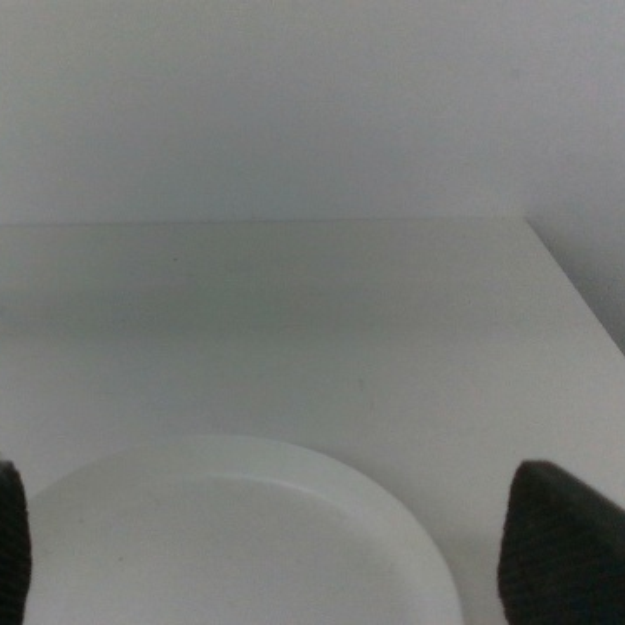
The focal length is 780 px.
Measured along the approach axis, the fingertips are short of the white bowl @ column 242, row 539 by 17.5 cm.
